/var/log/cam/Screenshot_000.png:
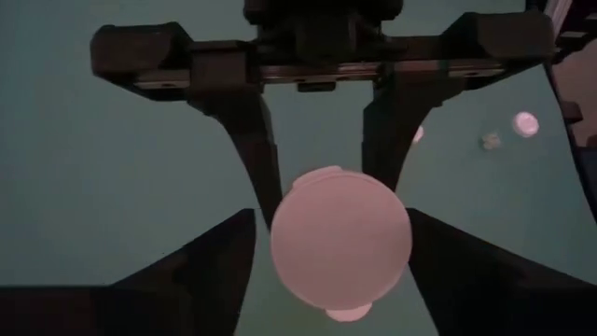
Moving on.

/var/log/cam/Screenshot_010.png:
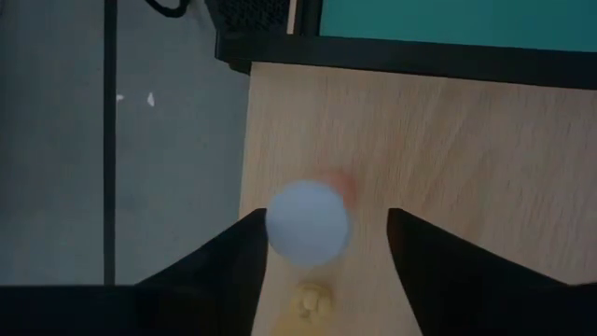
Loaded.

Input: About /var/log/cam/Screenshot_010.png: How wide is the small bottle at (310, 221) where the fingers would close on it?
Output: 2.5 cm.
